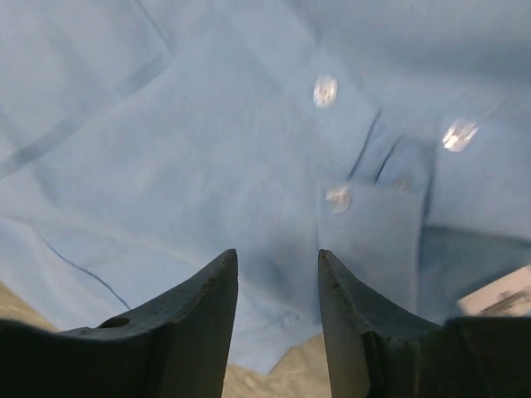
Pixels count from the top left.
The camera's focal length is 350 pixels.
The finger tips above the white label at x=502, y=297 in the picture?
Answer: Yes.
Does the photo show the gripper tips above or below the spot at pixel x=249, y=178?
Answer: The gripper tips appear below the spot at pixel x=249, y=178 in the photo.
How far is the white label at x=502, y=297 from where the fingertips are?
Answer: About 13.2 cm straight-line.
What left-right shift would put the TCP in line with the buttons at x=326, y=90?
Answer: Approximately 2.5 cm to the right.
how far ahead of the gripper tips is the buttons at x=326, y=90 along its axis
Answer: That'd be 8.7 cm.
